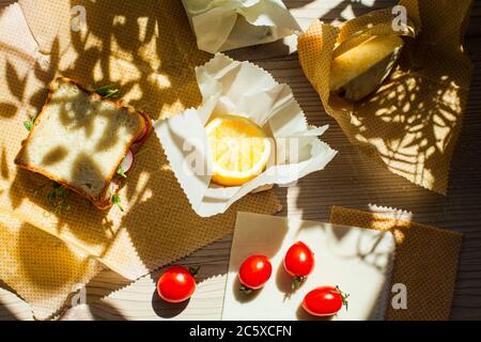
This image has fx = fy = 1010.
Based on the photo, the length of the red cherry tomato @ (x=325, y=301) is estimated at 4.5 centimetres.
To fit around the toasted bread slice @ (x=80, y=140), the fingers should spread 9.8 centimetres.
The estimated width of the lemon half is 6.5 centimetres.
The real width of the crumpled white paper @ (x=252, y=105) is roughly 15.3 centimetres.
